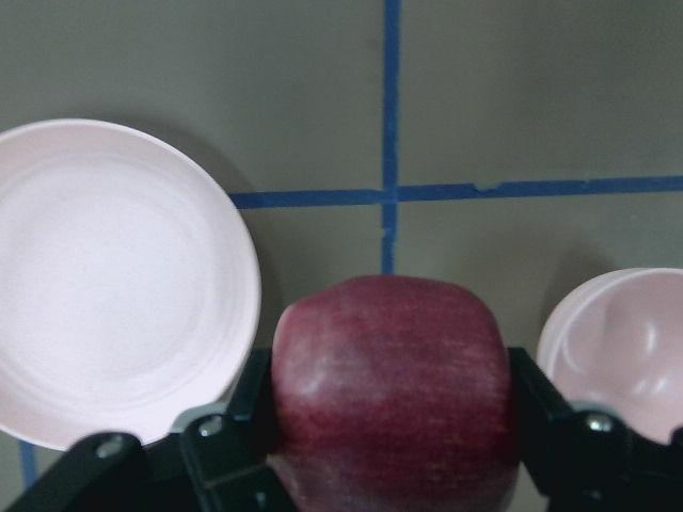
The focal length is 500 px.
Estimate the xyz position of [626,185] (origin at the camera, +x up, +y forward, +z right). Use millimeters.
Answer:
(44, 318, 177)

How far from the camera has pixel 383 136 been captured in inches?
11.98

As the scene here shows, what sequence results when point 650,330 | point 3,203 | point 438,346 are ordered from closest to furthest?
point 438,346
point 3,203
point 650,330

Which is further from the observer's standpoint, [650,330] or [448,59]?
[650,330]

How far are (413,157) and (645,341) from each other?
0.644 feet

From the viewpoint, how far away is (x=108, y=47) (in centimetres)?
28.7

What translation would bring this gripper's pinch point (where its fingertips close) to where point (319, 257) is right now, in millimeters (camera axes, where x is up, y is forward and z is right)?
(36, 156, -31)

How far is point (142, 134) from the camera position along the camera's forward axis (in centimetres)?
27.0

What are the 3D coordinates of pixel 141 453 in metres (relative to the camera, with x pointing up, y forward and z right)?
(-0.042, 0.104, -0.043)

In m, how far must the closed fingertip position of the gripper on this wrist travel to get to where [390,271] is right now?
0.163

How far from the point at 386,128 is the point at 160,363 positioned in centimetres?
20.3

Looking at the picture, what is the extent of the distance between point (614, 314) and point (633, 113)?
12.7 cm

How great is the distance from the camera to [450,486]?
0.125 meters

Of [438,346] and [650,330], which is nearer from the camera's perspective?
[438,346]

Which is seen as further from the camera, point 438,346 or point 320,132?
point 320,132

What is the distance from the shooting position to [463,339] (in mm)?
138

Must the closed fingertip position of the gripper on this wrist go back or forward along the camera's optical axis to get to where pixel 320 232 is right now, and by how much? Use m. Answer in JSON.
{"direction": "forward", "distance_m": 0.153}

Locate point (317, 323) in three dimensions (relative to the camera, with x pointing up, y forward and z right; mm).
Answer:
(-20, 141, -9)

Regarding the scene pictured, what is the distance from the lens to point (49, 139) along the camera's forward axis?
27.5cm

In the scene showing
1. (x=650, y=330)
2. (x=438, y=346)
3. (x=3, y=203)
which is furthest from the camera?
(x=650, y=330)

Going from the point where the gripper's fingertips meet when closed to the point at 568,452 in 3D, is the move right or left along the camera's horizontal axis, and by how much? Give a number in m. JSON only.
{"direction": "right", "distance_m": 0.032}

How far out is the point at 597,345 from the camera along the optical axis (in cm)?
33.4

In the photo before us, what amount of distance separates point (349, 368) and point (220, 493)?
0.179 feet

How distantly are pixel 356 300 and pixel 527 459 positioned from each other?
0.200 ft

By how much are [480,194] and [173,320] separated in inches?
8.18

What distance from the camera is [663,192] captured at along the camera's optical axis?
0.321 meters

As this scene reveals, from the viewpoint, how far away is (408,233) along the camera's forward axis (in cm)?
31.6
